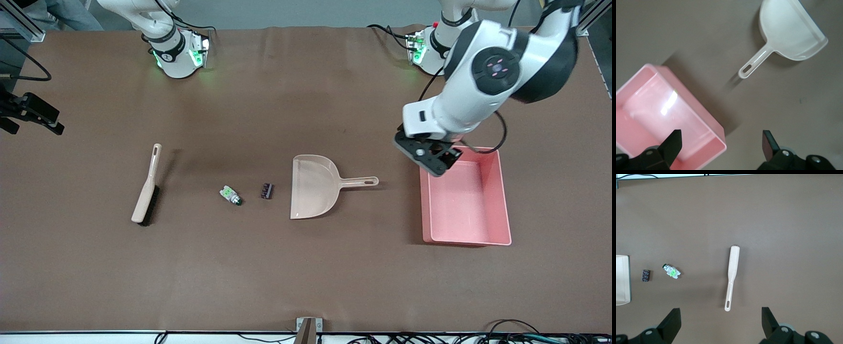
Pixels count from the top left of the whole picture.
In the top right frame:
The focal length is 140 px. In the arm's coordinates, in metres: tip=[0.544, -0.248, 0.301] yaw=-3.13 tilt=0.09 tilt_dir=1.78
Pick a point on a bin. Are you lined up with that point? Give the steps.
Bin: at (669, 116)
Spot straight below the gripper: (725, 89)
Error right in the picture ~ -0.200 m
Error up in the picture ~ -0.093 m
Picture right, in the arm's axes = (cos(yaw), sin(yaw)) = (cos(-3.13), sin(-3.13)) = (-1.000, -0.012)
Picture up, in the arm's axes = (-sin(yaw), cos(yaw)) = (0.012, -1.000)
Move = error right * picture right + error up * picture up = -0.200 * (-1.000, -0.012) + (-0.093) * (0.012, -1.000) = (0.199, 0.095) m
Target = tip + move = (0.544, -0.248) + (0.199, 0.095) = (0.743, -0.153) m
Distance to move = sqrt(0.199**2 + 0.095**2) = 0.221 m
Lined up (within 0.02 m)? 0.221 >= 0.02, so no
